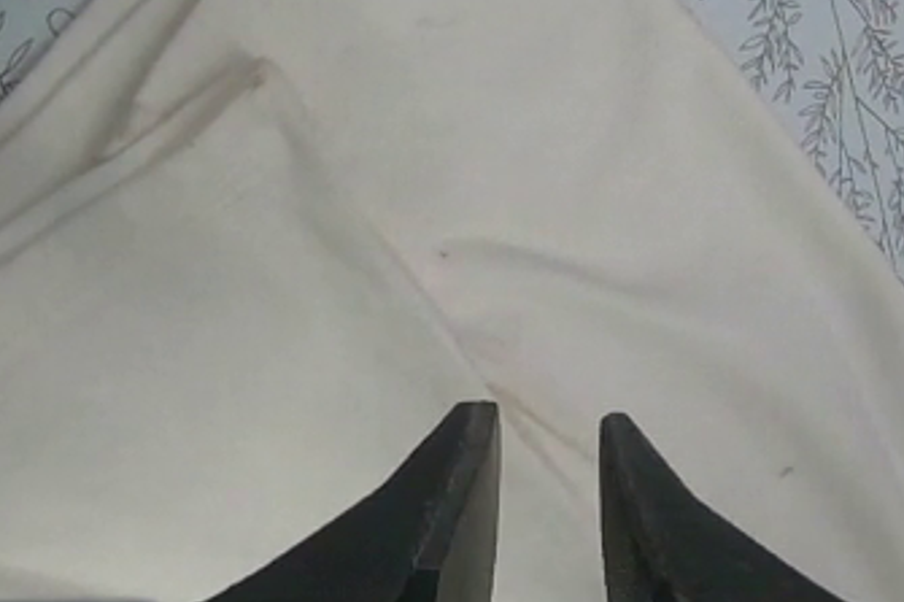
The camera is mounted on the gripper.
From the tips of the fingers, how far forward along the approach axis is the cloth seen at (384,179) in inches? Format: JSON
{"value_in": 4.2}
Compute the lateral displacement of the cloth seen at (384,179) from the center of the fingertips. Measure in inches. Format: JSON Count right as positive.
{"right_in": -1.6}
